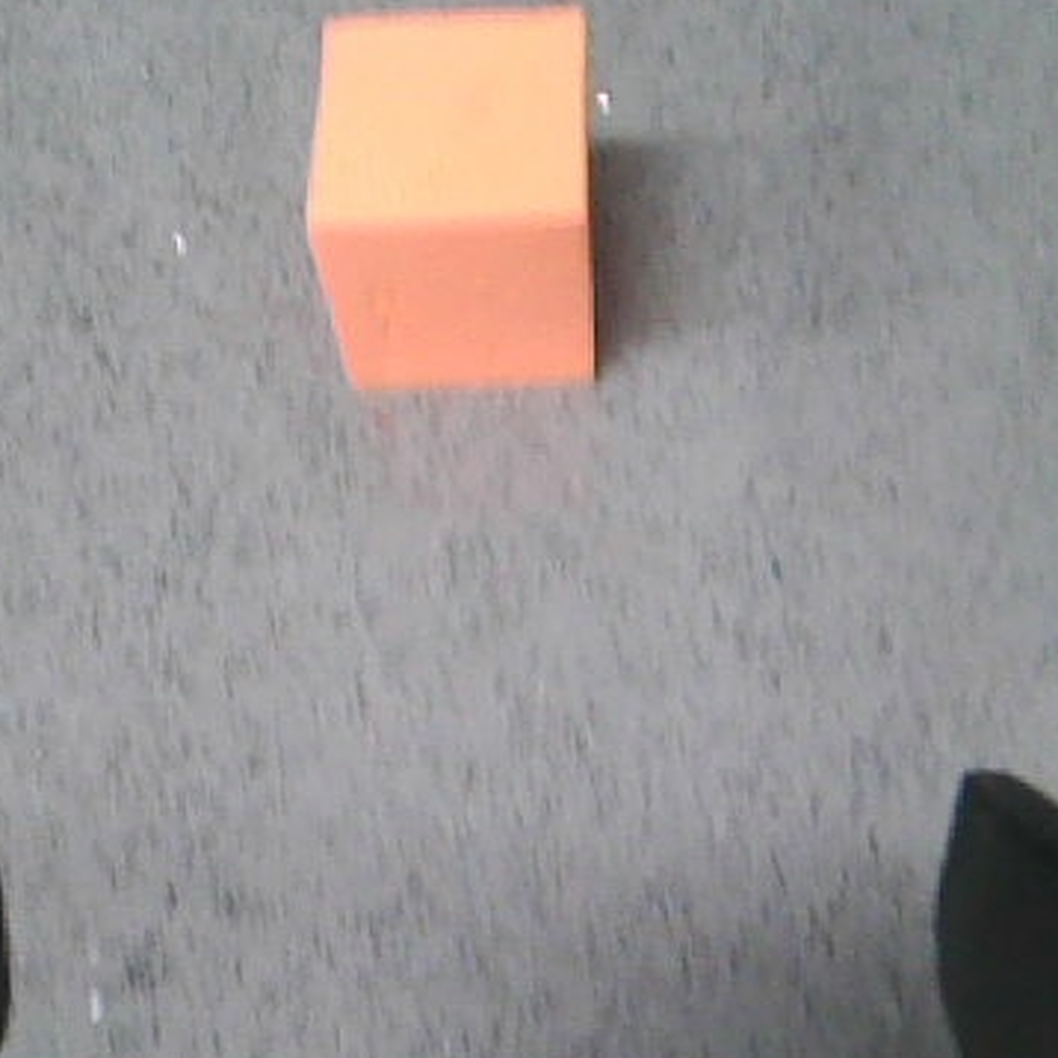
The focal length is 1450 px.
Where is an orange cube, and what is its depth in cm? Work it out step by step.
Pixel: (447, 208)
Opposite edges: (444, 13), (453, 385)
Apparent span = √((453 − 444)² + (385 − 13)²) = 372 px
Actual span ≈ 8.5 cm
Distance = focal length × actual span / apparent span = 1450 × 8.5 / 372 = 33.1 cm
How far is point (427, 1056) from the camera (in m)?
0.280
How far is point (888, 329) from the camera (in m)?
0.350
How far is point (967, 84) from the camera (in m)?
0.386
